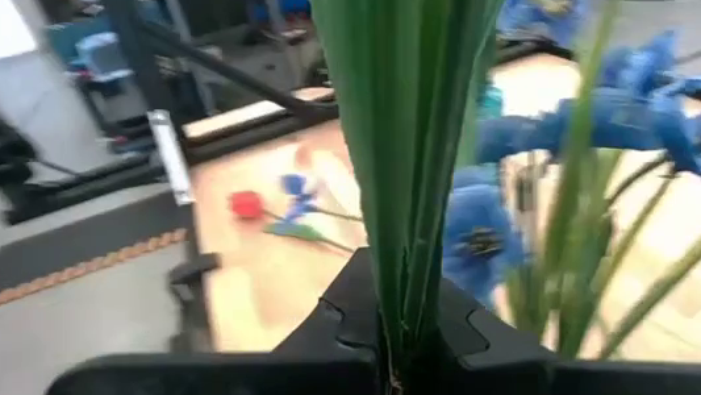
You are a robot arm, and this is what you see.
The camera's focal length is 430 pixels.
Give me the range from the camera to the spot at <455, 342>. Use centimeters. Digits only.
6.2
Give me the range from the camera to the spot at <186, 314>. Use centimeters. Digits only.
44.9
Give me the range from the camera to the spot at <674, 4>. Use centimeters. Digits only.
322.6
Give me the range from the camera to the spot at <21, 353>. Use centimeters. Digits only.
45.1
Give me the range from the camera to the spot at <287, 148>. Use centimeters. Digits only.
71.2
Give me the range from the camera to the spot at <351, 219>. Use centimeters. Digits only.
52.9
